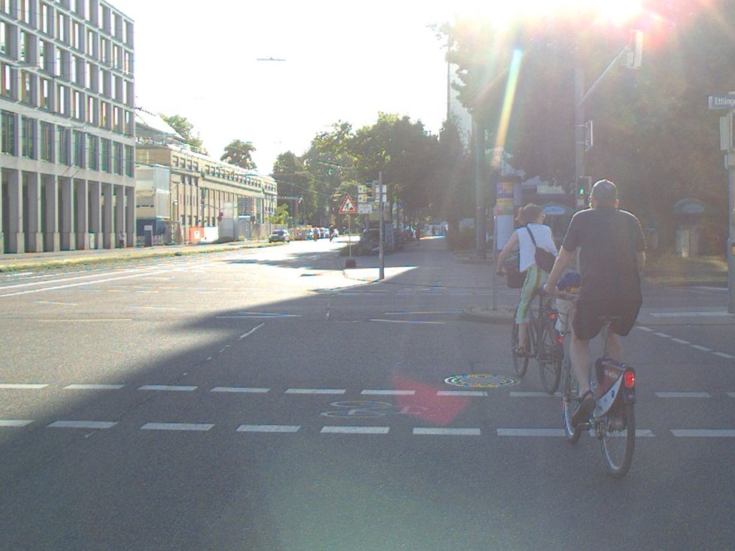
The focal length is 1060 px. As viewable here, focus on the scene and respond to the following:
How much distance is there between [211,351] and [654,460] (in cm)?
735

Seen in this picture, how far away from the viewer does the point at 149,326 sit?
16.3m

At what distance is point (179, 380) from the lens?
35.1 feet

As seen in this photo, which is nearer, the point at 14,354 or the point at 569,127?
the point at 14,354

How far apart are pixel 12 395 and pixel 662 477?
19.7 feet

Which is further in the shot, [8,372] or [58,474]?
[8,372]

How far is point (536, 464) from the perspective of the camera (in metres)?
6.99

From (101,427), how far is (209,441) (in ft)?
3.48

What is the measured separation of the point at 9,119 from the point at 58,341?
2837 inches

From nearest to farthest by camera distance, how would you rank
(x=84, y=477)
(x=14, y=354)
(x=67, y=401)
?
(x=84, y=477) < (x=67, y=401) < (x=14, y=354)

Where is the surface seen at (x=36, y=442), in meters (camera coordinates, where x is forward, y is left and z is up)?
(7.83, 2.32, -1.12)

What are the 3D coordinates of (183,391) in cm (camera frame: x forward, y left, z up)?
(1004, 168, -101)

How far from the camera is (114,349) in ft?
43.9

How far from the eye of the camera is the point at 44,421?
8.74 meters

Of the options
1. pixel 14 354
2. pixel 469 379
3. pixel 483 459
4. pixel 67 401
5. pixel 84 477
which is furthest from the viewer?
pixel 14 354

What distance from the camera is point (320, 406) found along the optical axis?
30.6ft

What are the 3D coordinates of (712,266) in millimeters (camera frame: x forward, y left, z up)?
(36817, -12253, 298)

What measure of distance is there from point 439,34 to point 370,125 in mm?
27794

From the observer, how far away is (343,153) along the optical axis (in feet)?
232

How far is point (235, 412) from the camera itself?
8.99 m

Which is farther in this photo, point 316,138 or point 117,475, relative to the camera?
point 316,138

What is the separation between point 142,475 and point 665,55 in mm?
31125

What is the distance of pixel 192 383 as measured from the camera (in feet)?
34.7
